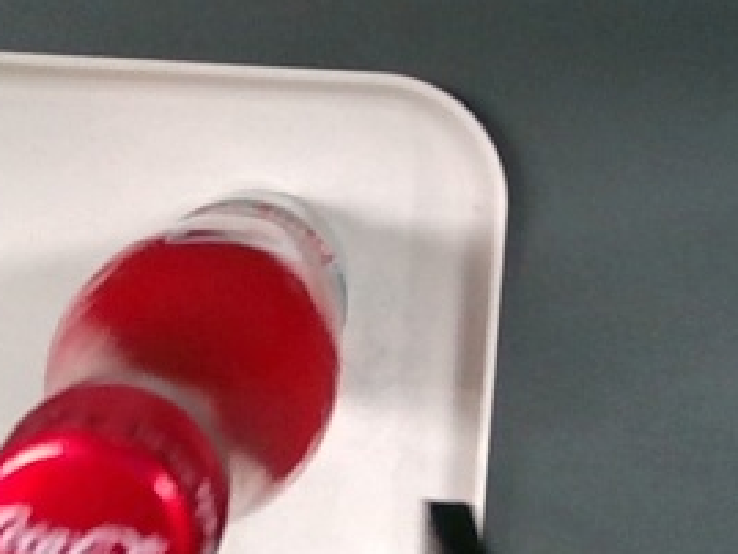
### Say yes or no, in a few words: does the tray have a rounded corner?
Yes, it does.

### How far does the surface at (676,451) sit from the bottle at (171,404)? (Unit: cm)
21.4 centimetres

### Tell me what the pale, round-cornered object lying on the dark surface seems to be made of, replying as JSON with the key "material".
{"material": "plastic"}

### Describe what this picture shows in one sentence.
A clear bottle with a red label and a shiny red Coca-Cola cap stands on a white tray with rounded corners, which rests on a dark grey surface.

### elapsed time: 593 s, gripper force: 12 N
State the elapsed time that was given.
The elapsed time is 593 s.

